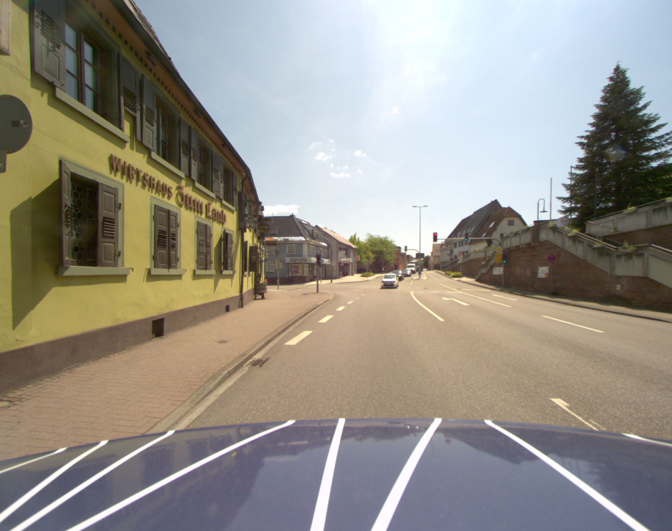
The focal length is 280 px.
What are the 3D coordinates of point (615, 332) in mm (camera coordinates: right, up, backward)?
(8165, -1962, -8045)

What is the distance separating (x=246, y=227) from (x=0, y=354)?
29.8 feet

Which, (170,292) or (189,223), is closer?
(170,292)

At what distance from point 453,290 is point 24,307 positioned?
2613 cm

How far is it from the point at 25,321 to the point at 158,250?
9.59ft

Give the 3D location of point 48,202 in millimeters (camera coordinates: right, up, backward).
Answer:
(-3908, 852, -4000)

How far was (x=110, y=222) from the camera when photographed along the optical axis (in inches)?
199

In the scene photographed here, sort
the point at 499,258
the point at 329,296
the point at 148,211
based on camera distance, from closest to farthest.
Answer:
the point at 148,211, the point at 329,296, the point at 499,258

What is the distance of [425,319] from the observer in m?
10.3

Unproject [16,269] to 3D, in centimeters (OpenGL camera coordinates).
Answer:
(-386, -5, -353)

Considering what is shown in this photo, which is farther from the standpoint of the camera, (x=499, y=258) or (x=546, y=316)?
(x=499, y=258)

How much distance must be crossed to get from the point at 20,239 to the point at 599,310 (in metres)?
19.0

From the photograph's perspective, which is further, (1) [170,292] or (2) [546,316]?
(2) [546,316]

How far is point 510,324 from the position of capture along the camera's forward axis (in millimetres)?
8922

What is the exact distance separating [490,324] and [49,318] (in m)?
10.3

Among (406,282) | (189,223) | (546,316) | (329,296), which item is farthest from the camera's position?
(406,282)

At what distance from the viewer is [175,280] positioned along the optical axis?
7060 mm

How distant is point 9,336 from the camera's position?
3.44 m

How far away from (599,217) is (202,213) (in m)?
29.3

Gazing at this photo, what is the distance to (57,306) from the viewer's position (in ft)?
13.4

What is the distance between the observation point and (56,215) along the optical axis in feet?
13.4

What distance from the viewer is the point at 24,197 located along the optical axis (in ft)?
12.1

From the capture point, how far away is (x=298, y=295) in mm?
22159
